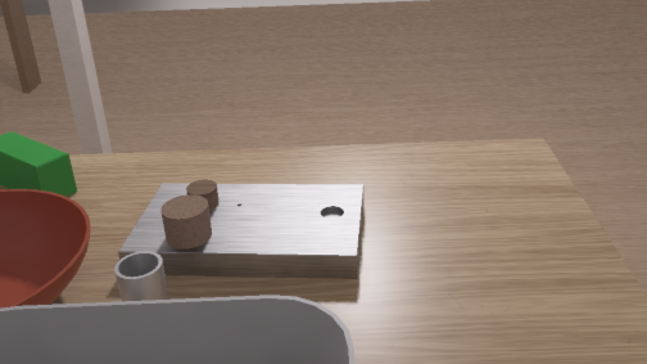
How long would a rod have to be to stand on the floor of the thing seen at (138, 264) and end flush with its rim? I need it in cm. 3.9
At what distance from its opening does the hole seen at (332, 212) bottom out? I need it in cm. 0.5
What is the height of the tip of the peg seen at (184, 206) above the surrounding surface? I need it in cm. 2.8
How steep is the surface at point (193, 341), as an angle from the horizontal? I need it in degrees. 90
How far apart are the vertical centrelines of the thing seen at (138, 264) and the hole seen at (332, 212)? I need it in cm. 17.0
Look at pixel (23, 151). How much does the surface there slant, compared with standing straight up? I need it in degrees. 90
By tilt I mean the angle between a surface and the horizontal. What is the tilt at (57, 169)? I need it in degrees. 90
